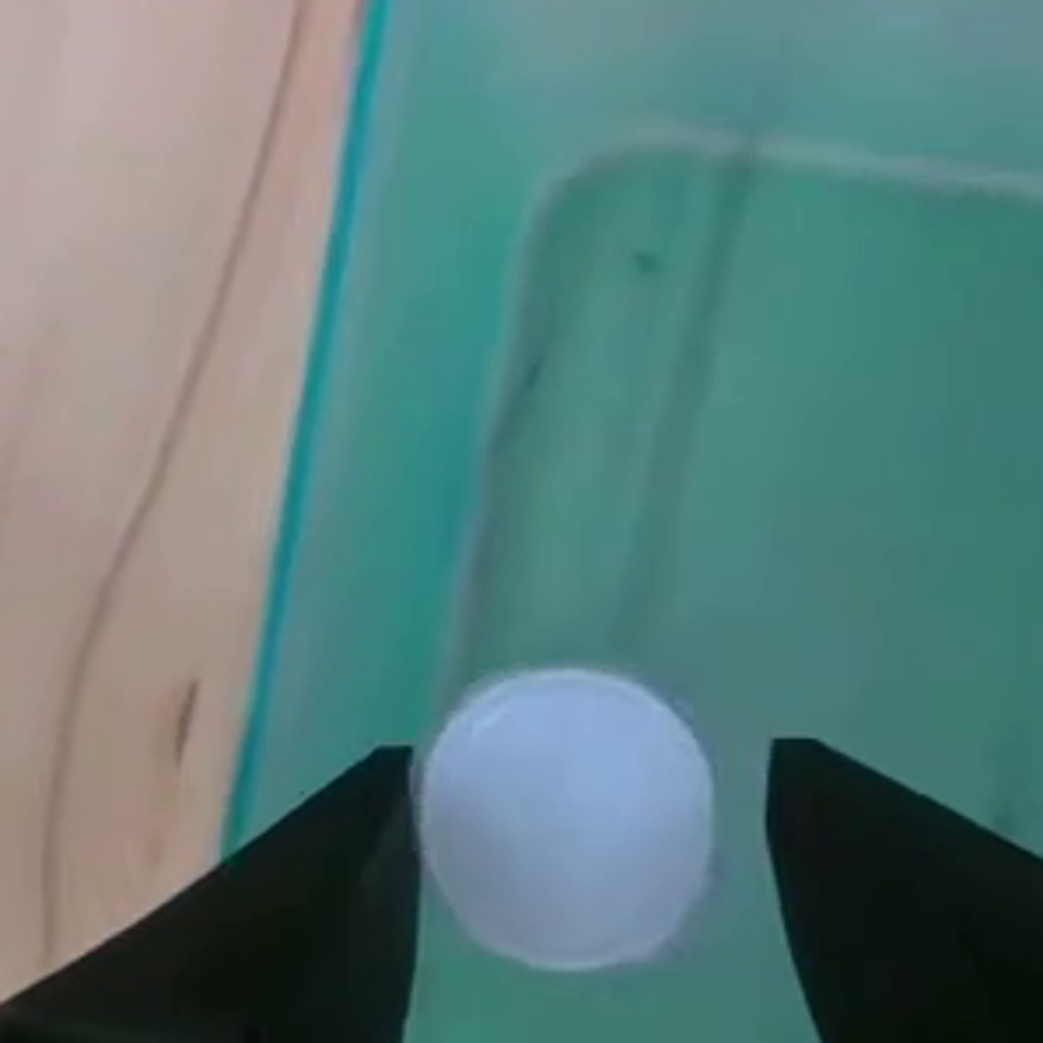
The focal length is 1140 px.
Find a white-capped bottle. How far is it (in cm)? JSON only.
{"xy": [565, 817], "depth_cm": 9.6}
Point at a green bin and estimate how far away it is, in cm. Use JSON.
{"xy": [932, 411], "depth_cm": 15.8}
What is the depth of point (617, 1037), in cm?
16.1
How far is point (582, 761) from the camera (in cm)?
9.6
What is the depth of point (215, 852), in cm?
16.9
